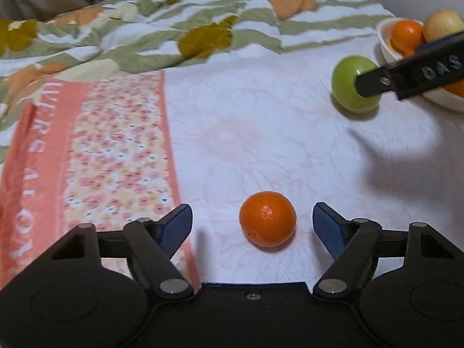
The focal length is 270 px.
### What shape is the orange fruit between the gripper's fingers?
It is round, like a ball.

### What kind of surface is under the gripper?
It is a flat surface covered with patterned cloth.

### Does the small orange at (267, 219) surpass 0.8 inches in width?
Yes.

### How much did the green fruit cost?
Can't tell from the photo.

